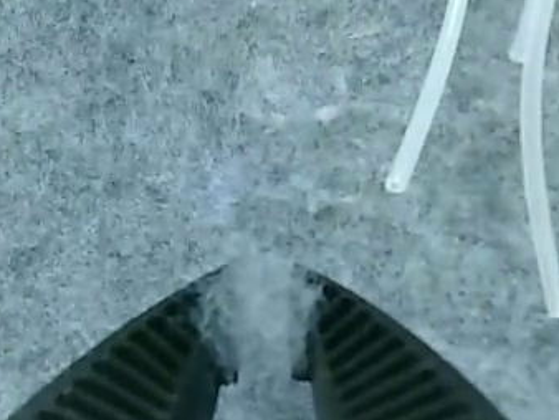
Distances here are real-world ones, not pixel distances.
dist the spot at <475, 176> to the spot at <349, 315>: 0.029m.
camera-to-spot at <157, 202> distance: 0.134m.
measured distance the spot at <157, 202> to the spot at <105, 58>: 0.029m.
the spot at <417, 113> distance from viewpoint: 0.119m.
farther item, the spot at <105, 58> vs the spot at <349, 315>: The spot at <105, 58>.
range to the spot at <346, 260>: 0.124m.
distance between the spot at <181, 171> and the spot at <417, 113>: 0.043m.
